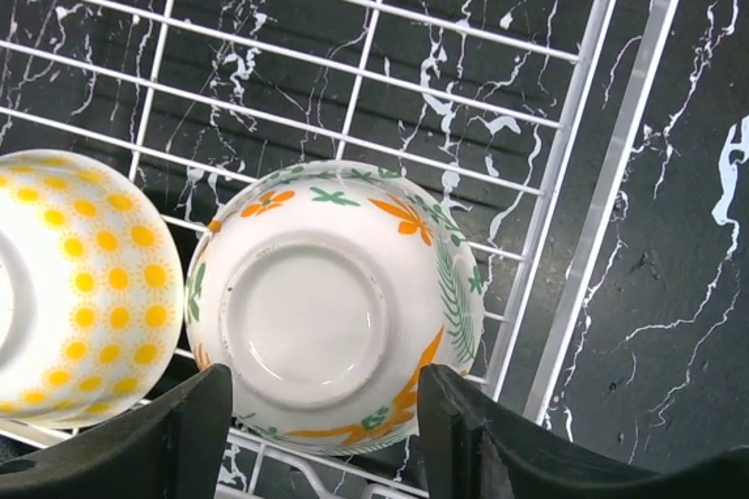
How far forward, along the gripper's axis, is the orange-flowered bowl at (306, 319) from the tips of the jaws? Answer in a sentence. For the fingertips to be even with the orange-flowered bowl at (306, 319), the arm must advance 2 centimeters.
